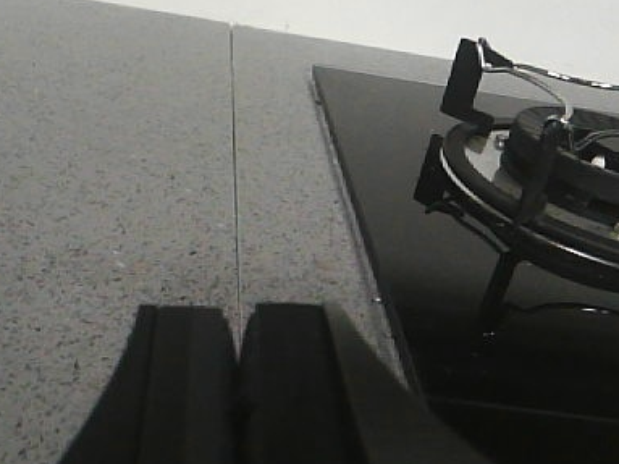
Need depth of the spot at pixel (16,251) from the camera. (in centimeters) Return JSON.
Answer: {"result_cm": 31.5}
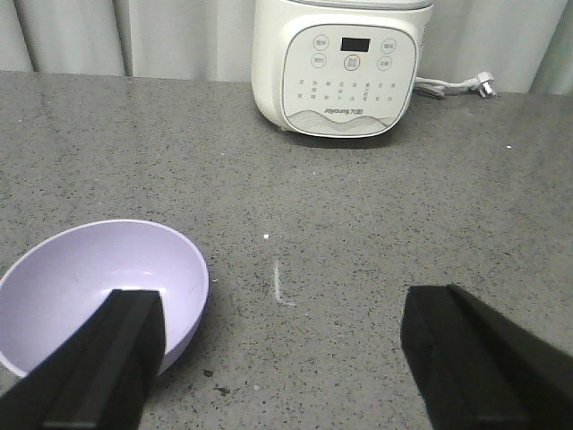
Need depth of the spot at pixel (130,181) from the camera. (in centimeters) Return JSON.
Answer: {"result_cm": 47.7}
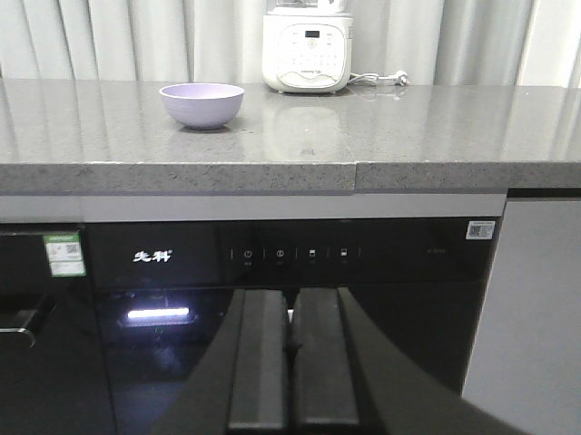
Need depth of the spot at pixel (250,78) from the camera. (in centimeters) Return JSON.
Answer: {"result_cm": 117.8}
